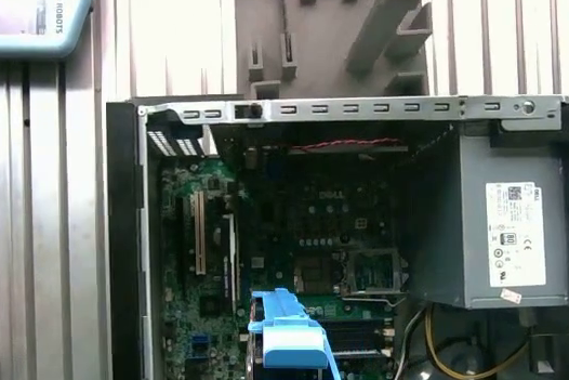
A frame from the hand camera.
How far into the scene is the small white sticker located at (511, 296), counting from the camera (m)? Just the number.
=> 0.318
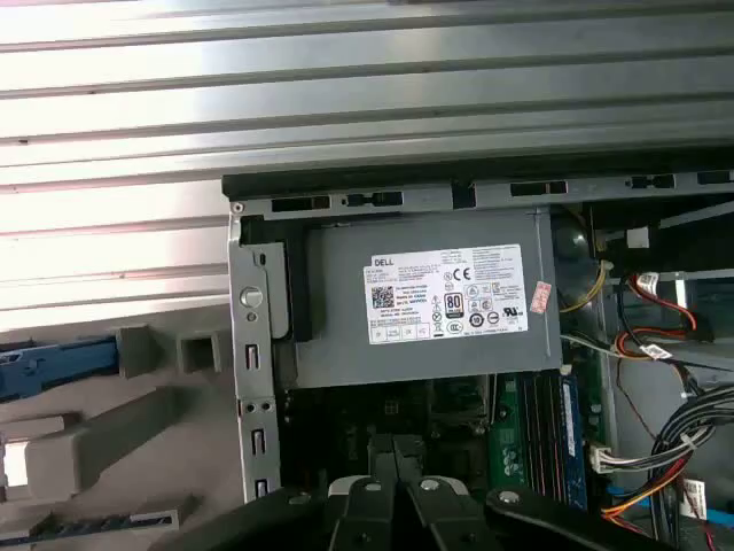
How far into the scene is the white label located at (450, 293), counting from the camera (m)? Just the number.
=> 0.220
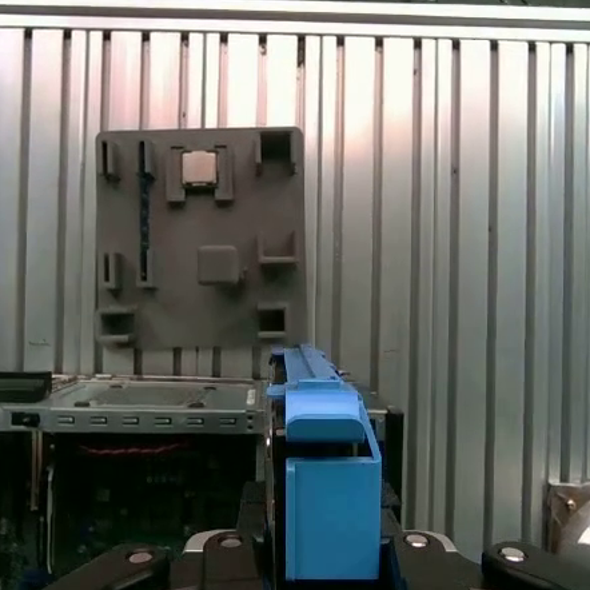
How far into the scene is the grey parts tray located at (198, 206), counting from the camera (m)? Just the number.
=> 0.530
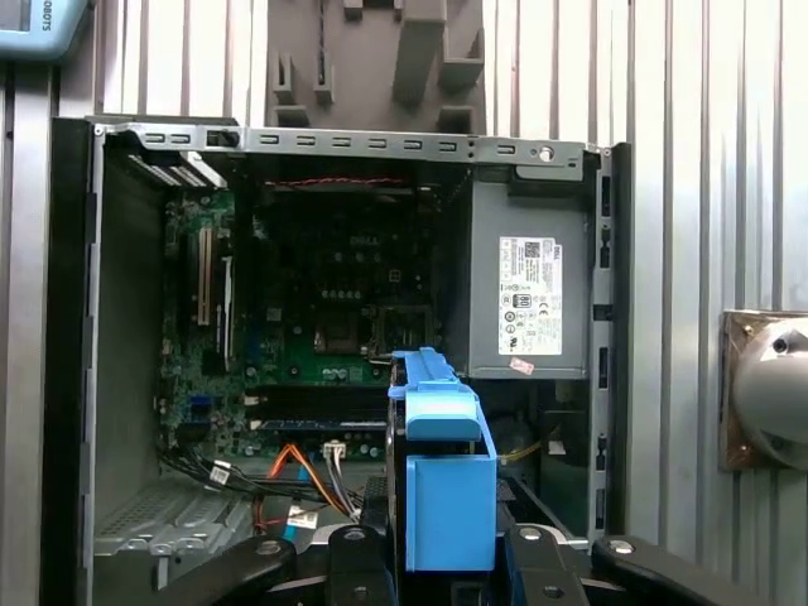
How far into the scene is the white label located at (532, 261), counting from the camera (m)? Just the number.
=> 0.331
